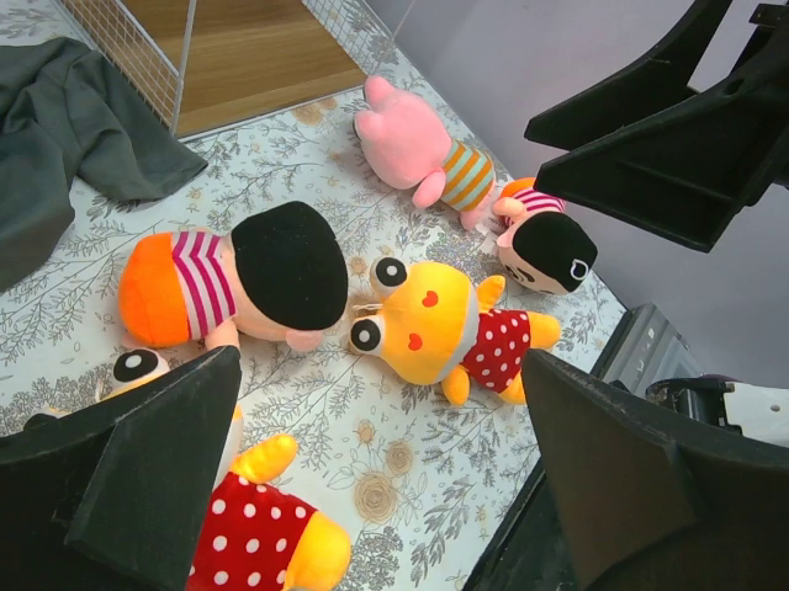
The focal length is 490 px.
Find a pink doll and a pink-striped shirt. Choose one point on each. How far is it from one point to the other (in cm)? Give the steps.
Pink doll: at (409, 148), depth ≈ 52.9 cm
Pink-striped shirt: at (206, 292), depth ≈ 34.3 cm
Gap across the image ≈ 22.3 cm
Depth gap = 52.9 − 34.3 = 18.6 cm
Distance = √(gap across the image² + depth gap²) = √(22.3² + 18.6²) = 29.0 cm
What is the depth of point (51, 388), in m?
0.333
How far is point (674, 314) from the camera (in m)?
0.734
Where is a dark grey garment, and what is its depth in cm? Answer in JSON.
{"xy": [72, 116], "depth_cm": 39.6}
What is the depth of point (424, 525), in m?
0.418
